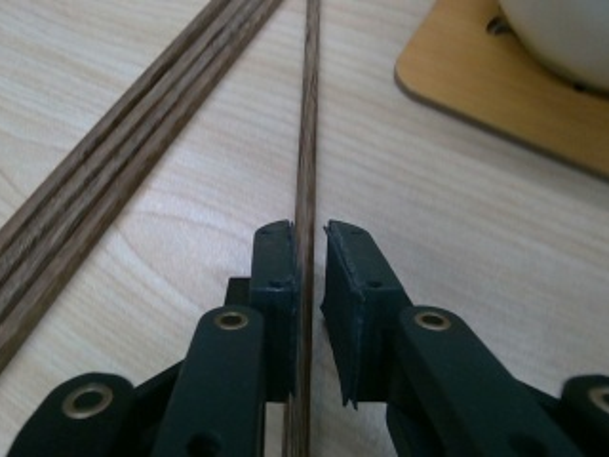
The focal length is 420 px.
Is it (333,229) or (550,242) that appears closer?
(333,229)

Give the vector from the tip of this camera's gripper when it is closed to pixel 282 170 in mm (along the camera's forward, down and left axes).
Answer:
(22, -25, 7)

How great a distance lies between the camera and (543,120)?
0.139 metres

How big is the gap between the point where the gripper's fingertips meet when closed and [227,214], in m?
0.031

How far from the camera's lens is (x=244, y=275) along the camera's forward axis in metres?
0.120

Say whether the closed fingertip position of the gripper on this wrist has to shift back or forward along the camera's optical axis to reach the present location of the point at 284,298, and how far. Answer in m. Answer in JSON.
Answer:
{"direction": "back", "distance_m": 0.038}

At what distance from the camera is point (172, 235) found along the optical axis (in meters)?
0.125

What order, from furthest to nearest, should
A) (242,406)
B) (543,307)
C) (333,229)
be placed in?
(543,307)
(333,229)
(242,406)

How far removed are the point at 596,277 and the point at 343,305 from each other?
3.34 inches

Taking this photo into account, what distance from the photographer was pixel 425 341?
0.213 feet

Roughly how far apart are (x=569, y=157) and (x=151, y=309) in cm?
13.5

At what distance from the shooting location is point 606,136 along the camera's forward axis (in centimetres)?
13.7

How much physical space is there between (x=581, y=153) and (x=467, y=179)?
0.036 metres

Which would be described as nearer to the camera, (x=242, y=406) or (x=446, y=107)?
(x=242, y=406)

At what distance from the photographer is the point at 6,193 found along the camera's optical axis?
129 mm

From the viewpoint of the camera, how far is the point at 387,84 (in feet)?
0.489

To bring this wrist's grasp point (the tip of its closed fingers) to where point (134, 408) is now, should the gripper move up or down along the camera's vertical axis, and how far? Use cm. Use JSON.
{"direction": "down", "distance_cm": 1.8}

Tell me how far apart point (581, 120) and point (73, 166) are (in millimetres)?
165

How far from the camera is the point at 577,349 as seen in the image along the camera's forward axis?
0.114 m

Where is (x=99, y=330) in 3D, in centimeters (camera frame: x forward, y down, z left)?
(11.3, 2.9, 5.8)

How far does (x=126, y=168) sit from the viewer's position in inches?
5.09

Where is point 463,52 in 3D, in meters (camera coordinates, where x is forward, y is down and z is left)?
(0.151, -0.063, -0.056)

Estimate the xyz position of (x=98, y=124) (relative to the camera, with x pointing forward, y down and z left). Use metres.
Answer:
(0.137, -0.036, 0.071)

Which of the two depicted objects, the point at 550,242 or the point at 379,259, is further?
the point at 550,242

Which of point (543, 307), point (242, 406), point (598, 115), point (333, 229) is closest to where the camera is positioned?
point (242, 406)

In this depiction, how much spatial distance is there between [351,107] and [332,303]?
82 mm

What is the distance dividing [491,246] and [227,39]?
11.6 centimetres
